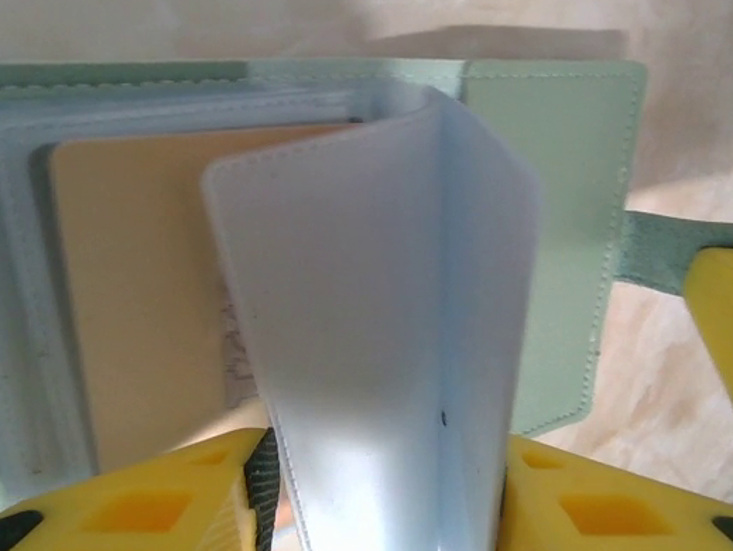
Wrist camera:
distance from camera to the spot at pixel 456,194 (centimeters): 8.8
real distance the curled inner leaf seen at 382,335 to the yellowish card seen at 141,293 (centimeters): 3.9
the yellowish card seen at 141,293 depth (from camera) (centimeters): 8.5
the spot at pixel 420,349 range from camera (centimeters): 9.7
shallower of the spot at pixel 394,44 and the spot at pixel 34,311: spot at pixel 34,311
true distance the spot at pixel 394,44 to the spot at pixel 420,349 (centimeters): 5.9
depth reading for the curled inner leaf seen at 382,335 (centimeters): 9.4
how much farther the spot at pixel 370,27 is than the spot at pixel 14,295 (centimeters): 2.2
